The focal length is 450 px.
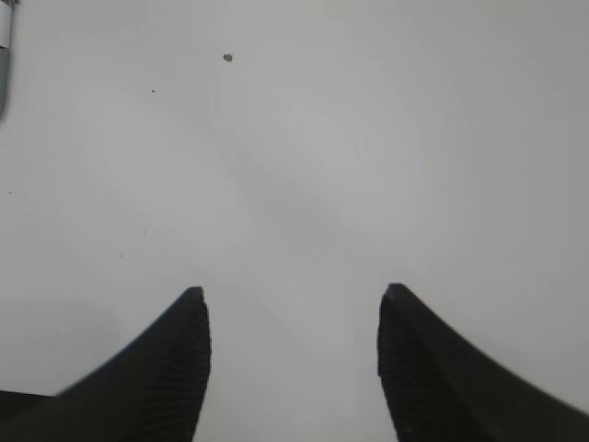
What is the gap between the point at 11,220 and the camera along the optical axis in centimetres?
32.5

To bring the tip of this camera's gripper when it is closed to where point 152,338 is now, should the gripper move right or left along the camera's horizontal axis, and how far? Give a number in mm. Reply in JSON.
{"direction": "left", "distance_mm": 27}

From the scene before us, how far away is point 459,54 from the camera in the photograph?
1.141 feet

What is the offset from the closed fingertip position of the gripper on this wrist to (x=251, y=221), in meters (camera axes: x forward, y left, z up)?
(0.214, 0.032, 0.013)

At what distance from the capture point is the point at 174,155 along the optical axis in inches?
13.09

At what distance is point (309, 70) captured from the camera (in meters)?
0.34

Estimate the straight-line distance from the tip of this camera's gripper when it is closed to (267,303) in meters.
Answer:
0.22

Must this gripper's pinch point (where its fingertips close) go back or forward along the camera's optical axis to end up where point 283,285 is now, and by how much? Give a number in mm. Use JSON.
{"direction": "forward", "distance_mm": 215}

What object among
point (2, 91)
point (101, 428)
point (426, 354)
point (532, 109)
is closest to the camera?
point (101, 428)

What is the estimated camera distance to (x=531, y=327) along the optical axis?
34.7 cm

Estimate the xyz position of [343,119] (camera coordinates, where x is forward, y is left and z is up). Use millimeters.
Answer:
(341, -36, 64)

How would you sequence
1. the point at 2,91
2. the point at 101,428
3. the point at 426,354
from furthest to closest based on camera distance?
the point at 2,91 → the point at 426,354 → the point at 101,428

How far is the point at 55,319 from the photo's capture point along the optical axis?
32.6 cm

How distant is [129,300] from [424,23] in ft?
0.99

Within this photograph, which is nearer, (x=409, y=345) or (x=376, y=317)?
(x=409, y=345)

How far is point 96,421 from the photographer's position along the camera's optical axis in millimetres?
64

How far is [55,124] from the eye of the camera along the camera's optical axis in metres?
0.33

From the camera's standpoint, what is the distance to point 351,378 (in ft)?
1.11

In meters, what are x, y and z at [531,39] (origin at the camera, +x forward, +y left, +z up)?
(0.352, -0.181, 0.127)

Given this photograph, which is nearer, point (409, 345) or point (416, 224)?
point (409, 345)

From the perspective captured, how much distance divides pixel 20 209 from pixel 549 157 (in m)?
0.40

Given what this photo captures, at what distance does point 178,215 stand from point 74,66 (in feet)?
0.43

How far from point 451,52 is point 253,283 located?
230 millimetres

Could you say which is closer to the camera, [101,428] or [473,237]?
[101,428]

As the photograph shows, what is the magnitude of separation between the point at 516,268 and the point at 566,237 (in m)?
0.05

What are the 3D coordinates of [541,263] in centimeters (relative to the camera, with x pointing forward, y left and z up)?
(34.9, -18.8, -4.6)

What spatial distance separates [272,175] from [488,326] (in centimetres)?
19.9
